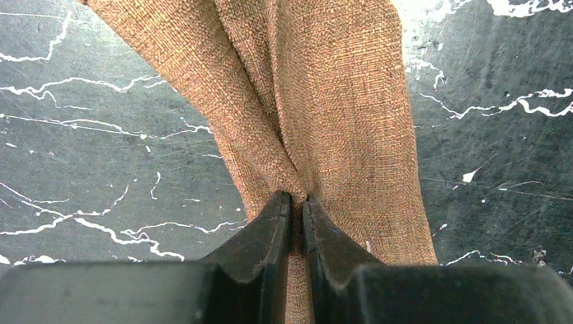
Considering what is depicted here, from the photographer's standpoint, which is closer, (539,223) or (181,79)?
(181,79)

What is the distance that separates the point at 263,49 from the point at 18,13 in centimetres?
9.6

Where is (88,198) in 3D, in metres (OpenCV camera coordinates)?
(-0.087, 0.016, 0.160)

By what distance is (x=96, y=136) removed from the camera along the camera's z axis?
15.1cm

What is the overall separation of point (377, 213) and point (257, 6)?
0.087 m

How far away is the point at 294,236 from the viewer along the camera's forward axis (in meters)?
0.138

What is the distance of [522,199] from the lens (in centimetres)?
15.6

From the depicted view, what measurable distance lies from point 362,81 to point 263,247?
70 mm

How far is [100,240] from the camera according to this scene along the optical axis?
167 mm

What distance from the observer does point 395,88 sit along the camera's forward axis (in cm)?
12.5

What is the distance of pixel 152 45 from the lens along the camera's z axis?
106 millimetres

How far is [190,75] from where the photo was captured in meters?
0.112

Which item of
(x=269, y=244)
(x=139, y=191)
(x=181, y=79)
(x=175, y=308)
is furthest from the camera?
(x=139, y=191)

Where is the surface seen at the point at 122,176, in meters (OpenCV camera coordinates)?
(-0.071, 0.006, 0.156)

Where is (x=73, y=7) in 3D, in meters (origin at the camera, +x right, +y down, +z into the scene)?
(-0.080, -0.058, 0.135)

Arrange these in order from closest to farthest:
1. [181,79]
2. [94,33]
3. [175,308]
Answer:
1. [175,308]
2. [181,79]
3. [94,33]

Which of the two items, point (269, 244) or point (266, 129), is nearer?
point (269, 244)

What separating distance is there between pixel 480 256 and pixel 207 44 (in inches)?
6.01

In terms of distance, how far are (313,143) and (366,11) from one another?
0.049m

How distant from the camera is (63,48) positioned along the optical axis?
0.140 metres

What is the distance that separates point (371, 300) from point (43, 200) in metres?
0.173

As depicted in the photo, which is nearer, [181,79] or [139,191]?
[181,79]

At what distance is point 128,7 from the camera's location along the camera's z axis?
0.332ft
